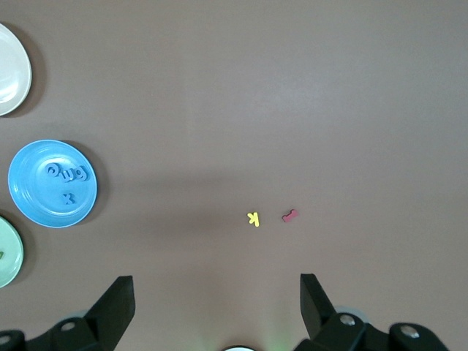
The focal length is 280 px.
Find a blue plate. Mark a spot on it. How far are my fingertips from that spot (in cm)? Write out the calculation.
Where the fingertips would meet: at (217, 279), depth ~ 16.4 cm
Blue plate: at (53, 184), depth ~ 63.6 cm
Forward = object depth - fingertip depth = 63.6 - 16.4 = 47.2 cm
Right of the fingertips ~ -40.3 cm
Down from the fingertips ~ -4.2 cm
Distance = sqrt(forward**2 + right**2 + down**2) = sqrt(47.2**2 + (-40.3)**2 + (-4.2)**2) = 62.2 cm
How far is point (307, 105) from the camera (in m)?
0.60
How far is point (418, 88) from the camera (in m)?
0.59
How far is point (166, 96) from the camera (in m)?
0.61
